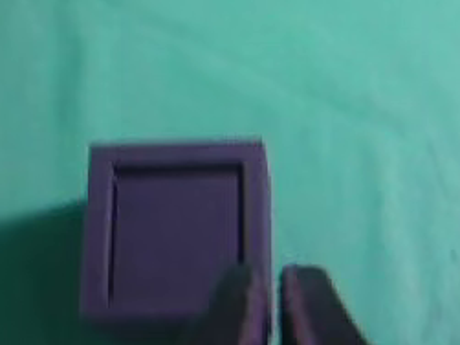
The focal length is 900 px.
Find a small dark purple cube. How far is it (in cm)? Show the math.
Location: (176, 213)
Edge pixels: (85, 233), (270, 233)
Span in pixels = 270 - 85 = 185 px
Actual span ≈ 8.3 cm
Depth = focal length × actual span / span in pixels = 900 × 8.3 / 185 = 40.4 cm
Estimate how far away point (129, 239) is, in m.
0.405
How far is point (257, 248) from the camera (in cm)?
39.7
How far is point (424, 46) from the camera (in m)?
0.524
